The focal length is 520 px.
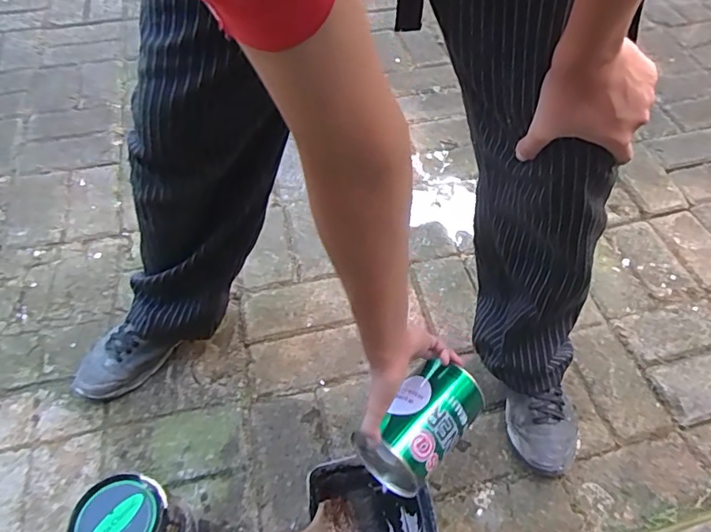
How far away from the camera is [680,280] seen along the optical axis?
0.96 m

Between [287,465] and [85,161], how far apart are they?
0.85 metres

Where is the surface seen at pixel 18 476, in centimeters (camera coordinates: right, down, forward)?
(-47.9, 30.2, 76.9)

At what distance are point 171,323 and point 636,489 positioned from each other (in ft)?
2.40

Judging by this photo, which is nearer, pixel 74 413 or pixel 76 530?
pixel 76 530

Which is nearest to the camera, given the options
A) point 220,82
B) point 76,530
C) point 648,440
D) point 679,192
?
point 220,82

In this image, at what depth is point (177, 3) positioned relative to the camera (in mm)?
472

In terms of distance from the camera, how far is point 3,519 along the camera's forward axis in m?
0.73

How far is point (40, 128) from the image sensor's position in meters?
1.29

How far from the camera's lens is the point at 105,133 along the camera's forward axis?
4.183 feet

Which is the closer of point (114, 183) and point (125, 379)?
point (125, 379)

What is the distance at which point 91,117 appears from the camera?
1320 mm

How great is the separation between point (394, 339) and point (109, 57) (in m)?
1.35

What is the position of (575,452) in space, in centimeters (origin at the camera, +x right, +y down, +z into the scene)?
(32.8, 27.8, 74.5)

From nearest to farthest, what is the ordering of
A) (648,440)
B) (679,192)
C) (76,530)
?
1. (76,530)
2. (648,440)
3. (679,192)

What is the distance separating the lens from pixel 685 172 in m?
1.15

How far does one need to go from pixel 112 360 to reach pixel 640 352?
34.26 inches

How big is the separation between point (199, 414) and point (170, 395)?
0.06 m

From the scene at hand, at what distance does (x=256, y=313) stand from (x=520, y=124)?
607 millimetres

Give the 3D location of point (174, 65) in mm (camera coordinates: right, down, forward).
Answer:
(-167, -185, 501)

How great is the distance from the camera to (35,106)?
4.415ft

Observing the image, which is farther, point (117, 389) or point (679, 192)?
point (679, 192)

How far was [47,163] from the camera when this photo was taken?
1.20 metres
